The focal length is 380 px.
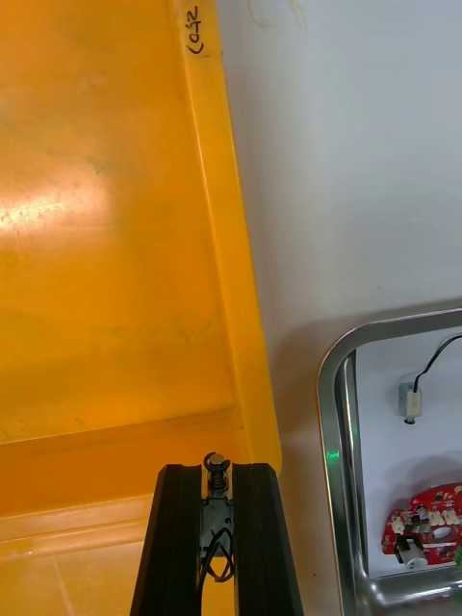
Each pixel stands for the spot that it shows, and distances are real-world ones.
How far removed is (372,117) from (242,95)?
0.256ft

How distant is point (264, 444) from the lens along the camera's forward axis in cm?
19.3

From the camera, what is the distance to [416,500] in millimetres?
266

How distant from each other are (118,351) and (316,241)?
0.477ft

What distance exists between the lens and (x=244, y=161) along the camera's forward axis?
225 millimetres

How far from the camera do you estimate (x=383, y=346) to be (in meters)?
0.251

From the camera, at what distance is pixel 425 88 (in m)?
0.218

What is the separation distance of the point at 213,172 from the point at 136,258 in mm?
92

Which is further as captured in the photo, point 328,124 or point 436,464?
point 436,464

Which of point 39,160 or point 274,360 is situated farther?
point 274,360

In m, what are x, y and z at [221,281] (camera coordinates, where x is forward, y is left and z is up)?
(0.173, 0.000, 0.008)

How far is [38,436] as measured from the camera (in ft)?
0.859

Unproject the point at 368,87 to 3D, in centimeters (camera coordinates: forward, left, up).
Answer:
(21.7, -8.5, 12.3)

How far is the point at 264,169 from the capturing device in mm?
227

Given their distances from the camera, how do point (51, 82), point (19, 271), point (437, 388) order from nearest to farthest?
point (51, 82)
point (19, 271)
point (437, 388)

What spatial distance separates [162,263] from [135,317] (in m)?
0.039

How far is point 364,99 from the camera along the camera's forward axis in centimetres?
21.8

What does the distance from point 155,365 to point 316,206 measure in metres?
0.145

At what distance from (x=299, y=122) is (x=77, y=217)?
143 millimetres

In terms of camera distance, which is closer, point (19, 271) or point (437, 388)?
point (19, 271)

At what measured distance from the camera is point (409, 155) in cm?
22.6

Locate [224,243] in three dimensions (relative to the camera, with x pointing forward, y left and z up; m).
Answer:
(0.169, -0.001, 0.024)

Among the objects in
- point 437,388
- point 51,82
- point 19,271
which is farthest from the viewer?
point 437,388
